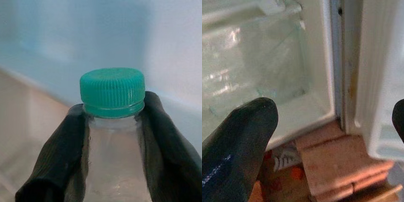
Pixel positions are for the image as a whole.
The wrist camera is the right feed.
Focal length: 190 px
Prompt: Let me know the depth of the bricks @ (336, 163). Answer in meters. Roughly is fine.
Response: Depth: 0.41 m.

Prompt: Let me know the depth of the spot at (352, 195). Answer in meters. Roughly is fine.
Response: Depth: 0.48 m.

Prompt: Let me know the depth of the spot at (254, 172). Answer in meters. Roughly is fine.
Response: Depth: 0.08 m.

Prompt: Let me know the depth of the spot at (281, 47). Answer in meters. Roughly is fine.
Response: Depth: 0.37 m.

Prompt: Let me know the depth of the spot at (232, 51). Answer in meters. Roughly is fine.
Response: Depth: 0.35 m.

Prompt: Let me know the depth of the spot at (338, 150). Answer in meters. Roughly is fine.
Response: Depth: 0.42 m.

